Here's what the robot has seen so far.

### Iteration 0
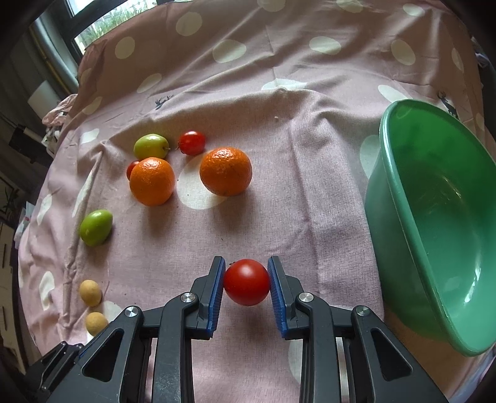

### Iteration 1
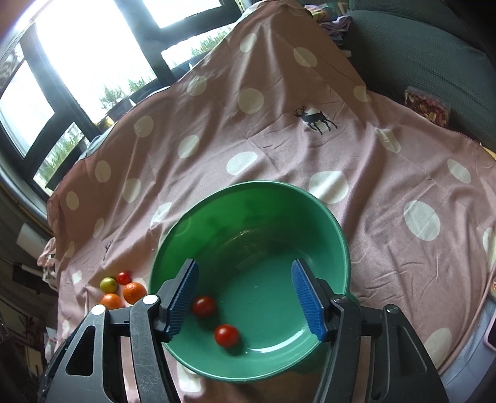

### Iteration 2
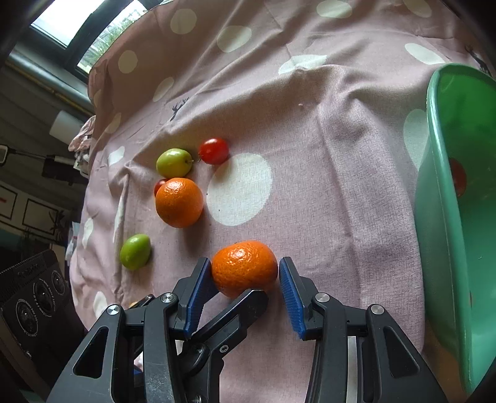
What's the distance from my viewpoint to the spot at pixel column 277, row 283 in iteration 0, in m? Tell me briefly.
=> 0.09 meters, roughly.
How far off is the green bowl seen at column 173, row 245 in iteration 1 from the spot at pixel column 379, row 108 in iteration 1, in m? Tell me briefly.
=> roughly 0.52 meters
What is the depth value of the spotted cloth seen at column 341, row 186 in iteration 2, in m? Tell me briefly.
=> Somewhere near 0.11 meters.
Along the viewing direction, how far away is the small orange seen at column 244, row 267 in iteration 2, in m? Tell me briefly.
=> About 0.10 meters.
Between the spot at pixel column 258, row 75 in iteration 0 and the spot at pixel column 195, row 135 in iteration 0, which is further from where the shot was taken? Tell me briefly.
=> the spot at pixel column 258, row 75 in iteration 0
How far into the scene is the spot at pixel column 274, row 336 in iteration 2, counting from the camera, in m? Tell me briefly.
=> 0.12 meters from the camera.
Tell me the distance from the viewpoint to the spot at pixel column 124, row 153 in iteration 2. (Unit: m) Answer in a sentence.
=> Its depth is about 0.32 meters.
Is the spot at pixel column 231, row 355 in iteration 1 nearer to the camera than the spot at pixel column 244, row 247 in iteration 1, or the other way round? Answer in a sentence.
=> That would be the spot at pixel column 231, row 355 in iteration 1.
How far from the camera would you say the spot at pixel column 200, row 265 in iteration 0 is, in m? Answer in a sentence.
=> The camera is 0.15 meters from the spot at pixel column 200, row 265 in iteration 0.
